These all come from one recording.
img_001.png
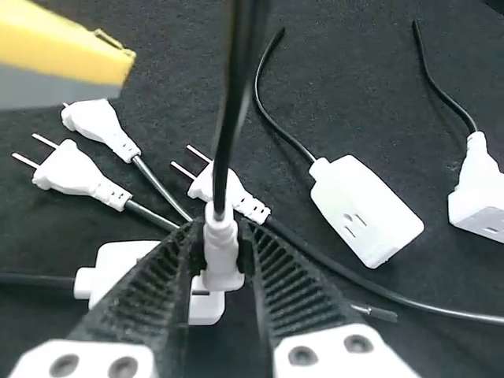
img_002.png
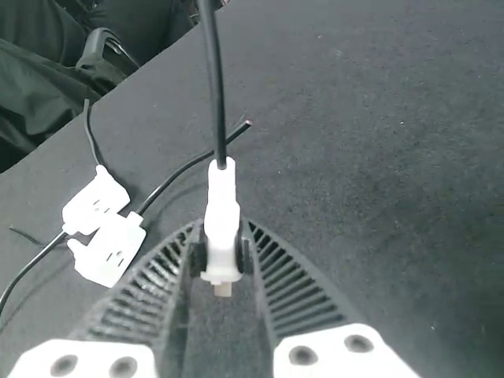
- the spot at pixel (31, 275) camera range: 319mm
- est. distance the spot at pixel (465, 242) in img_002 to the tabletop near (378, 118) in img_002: 90mm
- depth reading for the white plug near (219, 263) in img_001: 121mm
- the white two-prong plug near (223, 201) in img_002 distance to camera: 124mm
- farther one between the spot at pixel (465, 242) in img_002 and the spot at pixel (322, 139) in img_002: the spot at pixel (322, 139) in img_002
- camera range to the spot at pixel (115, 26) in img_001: 219mm
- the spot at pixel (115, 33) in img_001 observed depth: 216mm
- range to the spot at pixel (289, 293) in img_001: 95mm
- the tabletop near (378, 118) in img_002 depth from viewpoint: 227mm
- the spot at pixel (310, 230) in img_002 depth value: 214mm
